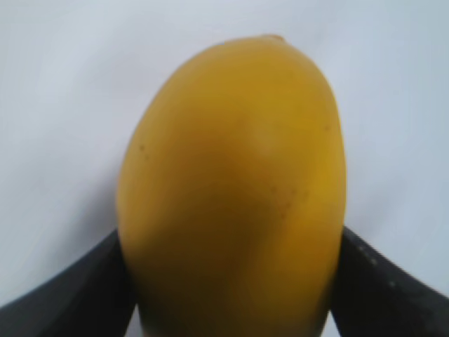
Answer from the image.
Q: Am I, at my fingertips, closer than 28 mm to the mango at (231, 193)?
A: No
